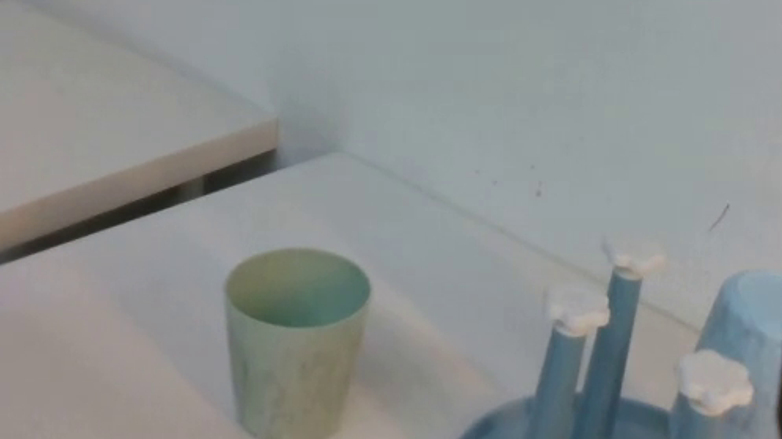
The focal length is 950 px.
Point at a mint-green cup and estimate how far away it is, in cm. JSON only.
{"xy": [295, 299], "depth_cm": 53.7}
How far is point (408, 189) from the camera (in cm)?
83.9
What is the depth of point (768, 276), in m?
0.479
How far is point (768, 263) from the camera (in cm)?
64.9
